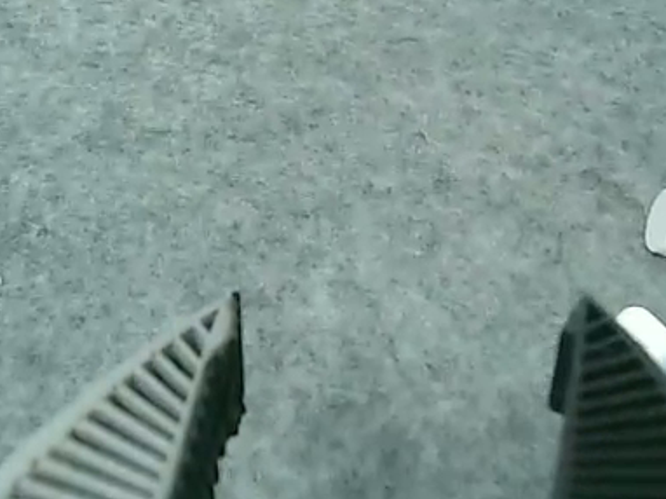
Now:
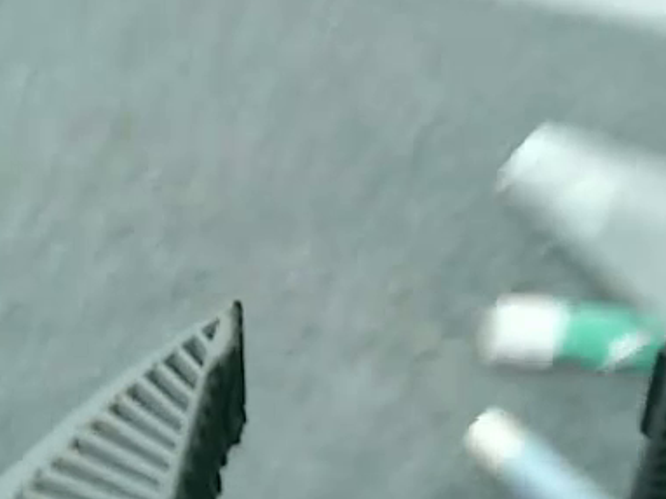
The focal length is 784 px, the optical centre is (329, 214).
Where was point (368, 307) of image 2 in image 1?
[507, 164]
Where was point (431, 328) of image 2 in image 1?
[580, 196]
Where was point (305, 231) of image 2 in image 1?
[440, 69]
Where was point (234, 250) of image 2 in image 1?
[357, 81]
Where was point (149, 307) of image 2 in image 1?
[258, 133]
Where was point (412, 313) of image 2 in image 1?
[558, 176]
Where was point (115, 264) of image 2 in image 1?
[223, 81]
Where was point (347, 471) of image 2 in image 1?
[471, 341]
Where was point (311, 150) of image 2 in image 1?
out of view
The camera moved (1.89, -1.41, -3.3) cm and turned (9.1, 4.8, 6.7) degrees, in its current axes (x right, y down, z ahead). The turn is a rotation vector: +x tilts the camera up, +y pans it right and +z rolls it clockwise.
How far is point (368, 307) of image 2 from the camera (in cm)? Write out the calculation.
Match in image 1: (507, 164)
Lens distortion: small
Without the rotation = (507, 164) rotated by (-9.1, -4.8, -6.7) degrees = (439, 272)
Disparity in x = 439 - 368 = 71 px
Pixels from centre = 439 - 329 = 110 px
Depth = (focal length · move right - pixels from centre · move ahead) / disparity = (784 · 1.89 - 110 · (-3.3)) / 71 = (1481.76 - (-363)) / 71 = 1844.76 / 71 = 26.0 cm
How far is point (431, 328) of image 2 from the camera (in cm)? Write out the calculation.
Match in image 1: (580, 196)
Lens distortion: small
Without the rotation = (580, 196) rotated by (-9.1, -4.8, -6.7) degrees = (514, 295)
Disparity in x = 514 - 431 = 83 px
Pixels from centre = 514 - 329 = 185 px
Depth = (focal length · move right - pixels from centre · move ahead) / disparity = (784 · 1.89 - 185 · (-3.3)) / 83 = (1481.76 - (-610.5)) / 83 = 2092.26 / 83 = 25.2 cm
